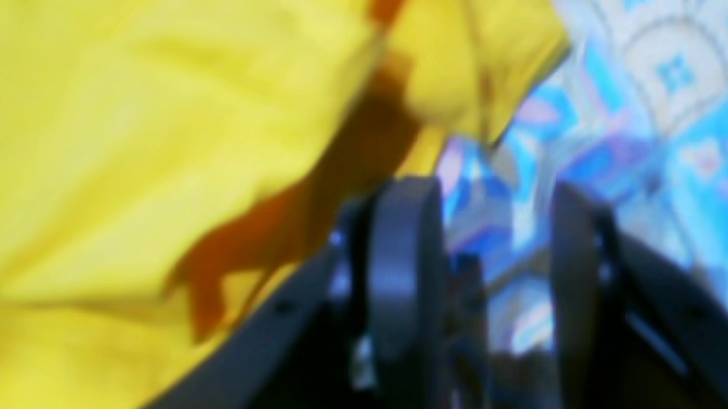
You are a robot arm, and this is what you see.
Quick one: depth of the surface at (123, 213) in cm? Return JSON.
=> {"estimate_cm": 14.1}
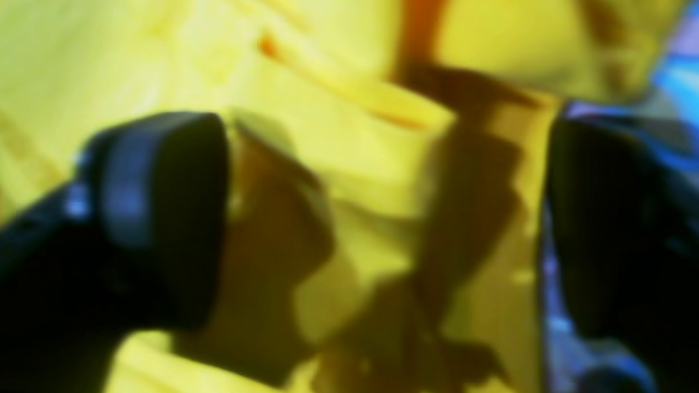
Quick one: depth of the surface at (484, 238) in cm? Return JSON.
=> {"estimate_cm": 9.5}
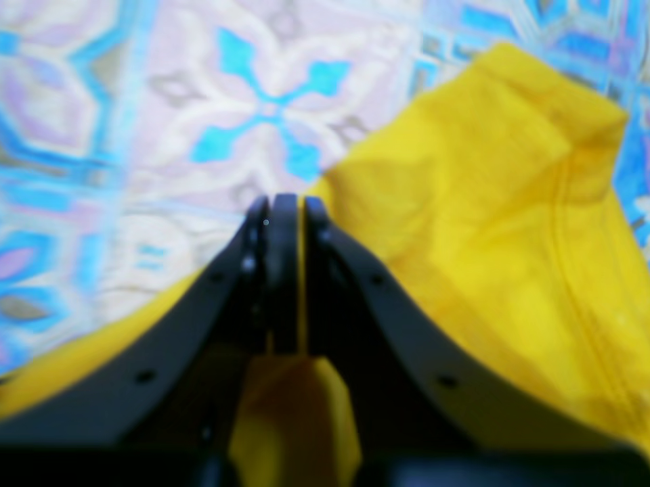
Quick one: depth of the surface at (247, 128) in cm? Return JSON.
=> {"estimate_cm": 12.5}
